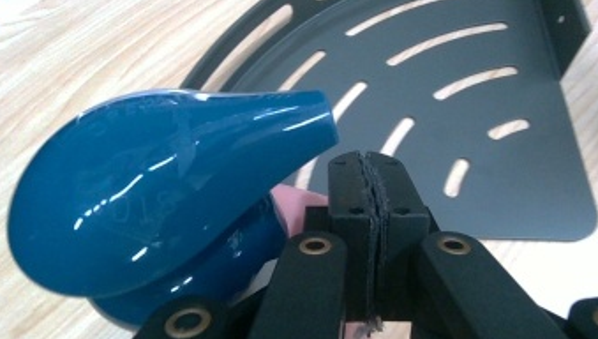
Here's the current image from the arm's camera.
| Euclidean the surface at (514, 283)–the surface at (143, 2) (centimeters) | 34.8 |
| the surface at (418, 320) depth (centimeters) | 7.9 |
| the surface at (143, 2) range from camera (centimeters) | 32.6 |
| the surface at (235, 69)/the surface at (97, 274) farther from lens | surface at (235, 69) |
| nearest to cam (the surface at (249, 25)|the surface at (514, 283)) | surface at (514, 283) |
| distance from camera to the surface at (441, 260) (centimeters) | 6.9 |
